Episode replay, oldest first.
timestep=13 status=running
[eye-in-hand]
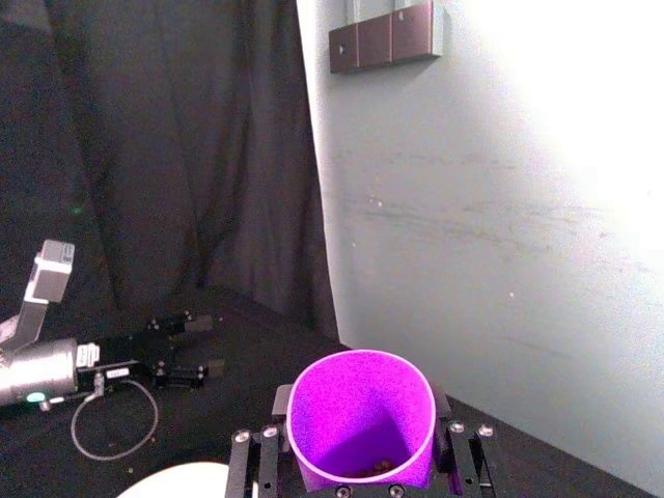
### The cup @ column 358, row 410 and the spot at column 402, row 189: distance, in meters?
0.748 m

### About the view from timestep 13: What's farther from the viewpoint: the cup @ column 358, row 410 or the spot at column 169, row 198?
the spot at column 169, row 198

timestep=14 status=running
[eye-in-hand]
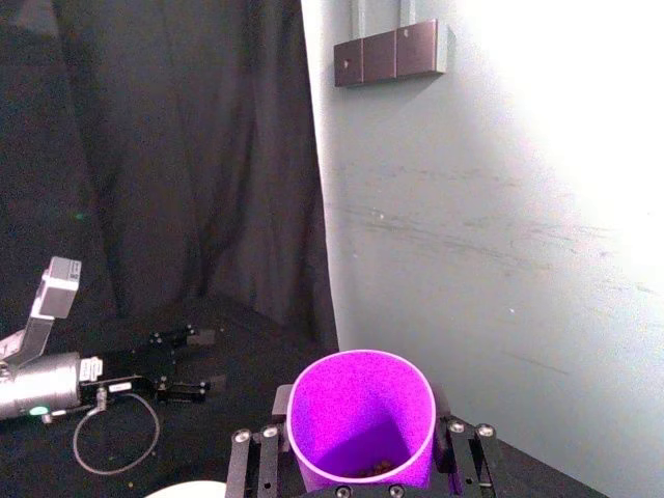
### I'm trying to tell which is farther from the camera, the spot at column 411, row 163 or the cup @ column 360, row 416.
the spot at column 411, row 163

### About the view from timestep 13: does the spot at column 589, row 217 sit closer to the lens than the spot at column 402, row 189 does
yes

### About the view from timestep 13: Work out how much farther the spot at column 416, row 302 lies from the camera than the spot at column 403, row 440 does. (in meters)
0.754 m

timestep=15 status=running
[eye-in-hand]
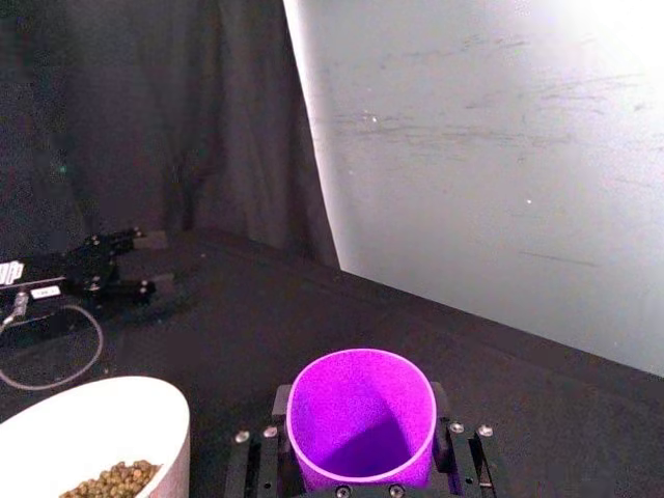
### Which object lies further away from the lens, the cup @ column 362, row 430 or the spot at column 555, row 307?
the spot at column 555, row 307

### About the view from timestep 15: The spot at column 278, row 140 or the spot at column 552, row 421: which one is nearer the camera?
the spot at column 552, row 421

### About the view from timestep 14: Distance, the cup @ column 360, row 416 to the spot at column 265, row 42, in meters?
0.928 m

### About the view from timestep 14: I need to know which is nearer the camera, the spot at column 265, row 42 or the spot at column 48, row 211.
the spot at column 48, row 211

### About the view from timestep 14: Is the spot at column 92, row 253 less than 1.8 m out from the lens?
yes

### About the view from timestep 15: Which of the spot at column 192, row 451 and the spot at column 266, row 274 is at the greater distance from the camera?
the spot at column 266, row 274

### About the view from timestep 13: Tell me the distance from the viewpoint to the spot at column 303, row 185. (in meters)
0.962 m

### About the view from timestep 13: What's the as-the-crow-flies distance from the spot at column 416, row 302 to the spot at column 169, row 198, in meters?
0.583 m

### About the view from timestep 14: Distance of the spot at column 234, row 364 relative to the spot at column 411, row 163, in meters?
0.521 m

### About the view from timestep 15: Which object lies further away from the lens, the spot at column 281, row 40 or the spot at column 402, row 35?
the spot at column 281, row 40

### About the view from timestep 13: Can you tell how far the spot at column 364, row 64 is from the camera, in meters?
0.836 m

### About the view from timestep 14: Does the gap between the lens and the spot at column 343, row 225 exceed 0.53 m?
yes

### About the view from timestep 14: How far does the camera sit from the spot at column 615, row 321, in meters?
0.632 m

